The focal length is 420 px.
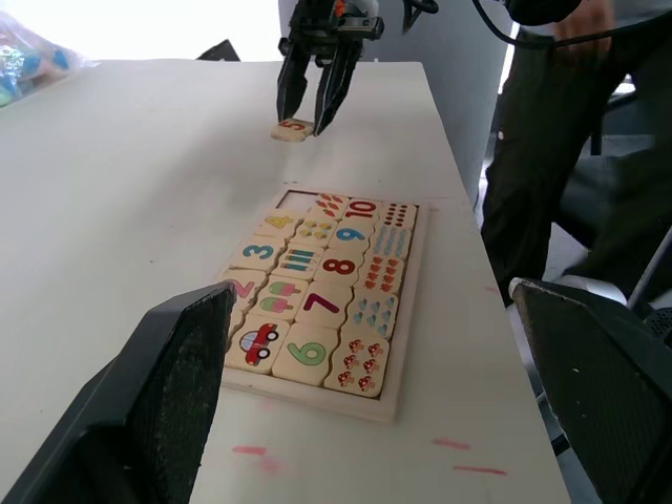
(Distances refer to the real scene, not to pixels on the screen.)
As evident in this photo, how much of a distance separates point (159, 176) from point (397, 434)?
1.035 feet

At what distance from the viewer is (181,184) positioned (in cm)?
37.4

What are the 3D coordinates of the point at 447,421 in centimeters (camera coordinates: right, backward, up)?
(5.2, -19.3, -7.9)

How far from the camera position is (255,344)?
0.733 feet

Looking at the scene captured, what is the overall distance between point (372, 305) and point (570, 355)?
0.559 ft

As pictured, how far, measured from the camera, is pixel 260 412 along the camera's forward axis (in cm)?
19.6

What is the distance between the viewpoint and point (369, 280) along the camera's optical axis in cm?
26.5

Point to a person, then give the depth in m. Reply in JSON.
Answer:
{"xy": [567, 138], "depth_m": 0.768}

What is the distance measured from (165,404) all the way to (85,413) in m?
0.01

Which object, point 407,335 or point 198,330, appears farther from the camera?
point 407,335

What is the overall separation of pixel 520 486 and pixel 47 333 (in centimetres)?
25.3

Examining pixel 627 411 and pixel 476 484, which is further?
pixel 476 484

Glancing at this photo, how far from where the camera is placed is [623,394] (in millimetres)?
65

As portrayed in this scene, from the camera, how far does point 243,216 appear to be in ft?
1.09

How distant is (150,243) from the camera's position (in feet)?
0.99

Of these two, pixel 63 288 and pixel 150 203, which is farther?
pixel 150 203

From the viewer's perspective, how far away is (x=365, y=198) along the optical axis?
1.148 feet

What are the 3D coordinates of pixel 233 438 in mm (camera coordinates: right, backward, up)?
(-46, -186, -84)
